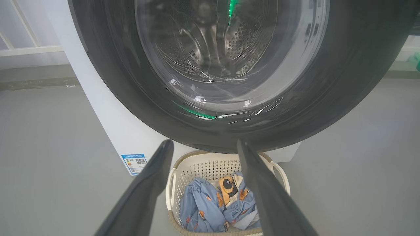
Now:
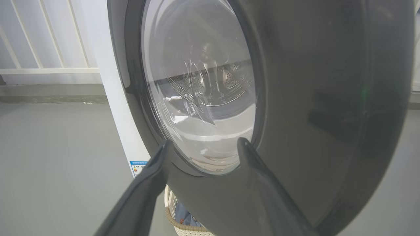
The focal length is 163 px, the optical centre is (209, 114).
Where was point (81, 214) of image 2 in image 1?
[74, 216]
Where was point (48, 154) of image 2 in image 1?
[31, 148]
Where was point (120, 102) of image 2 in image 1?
[98, 85]
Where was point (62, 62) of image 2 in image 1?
[34, 40]
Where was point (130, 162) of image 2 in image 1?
[122, 156]
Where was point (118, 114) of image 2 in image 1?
[98, 101]
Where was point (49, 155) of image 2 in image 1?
[32, 149]
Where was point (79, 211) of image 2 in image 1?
[70, 213]
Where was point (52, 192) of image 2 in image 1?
[38, 192]
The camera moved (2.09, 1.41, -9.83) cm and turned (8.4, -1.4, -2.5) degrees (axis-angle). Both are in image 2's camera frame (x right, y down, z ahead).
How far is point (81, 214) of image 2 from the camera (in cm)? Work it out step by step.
In image 1: (74, 216)
Lens distortion: too large to triangulate
Depth by eye ≈ 51.2 cm
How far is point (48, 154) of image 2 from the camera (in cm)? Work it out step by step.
In image 1: (31, 148)
Lens distortion: too large to triangulate
Depth by eye ≈ 73.0 cm
